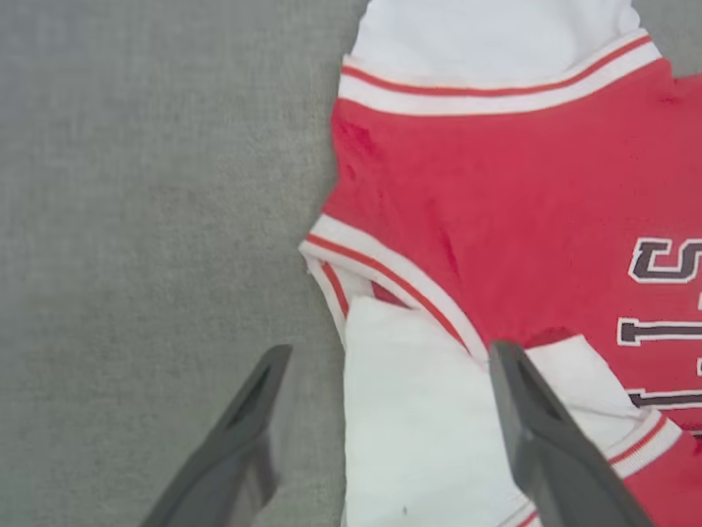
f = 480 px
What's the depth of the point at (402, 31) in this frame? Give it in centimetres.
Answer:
23.6
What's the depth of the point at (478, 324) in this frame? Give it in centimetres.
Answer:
21.3
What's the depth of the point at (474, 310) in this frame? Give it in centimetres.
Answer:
21.4
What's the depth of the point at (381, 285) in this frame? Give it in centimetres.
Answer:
21.3
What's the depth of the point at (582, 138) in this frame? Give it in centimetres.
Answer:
24.0
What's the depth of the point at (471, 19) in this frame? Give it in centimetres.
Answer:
24.3
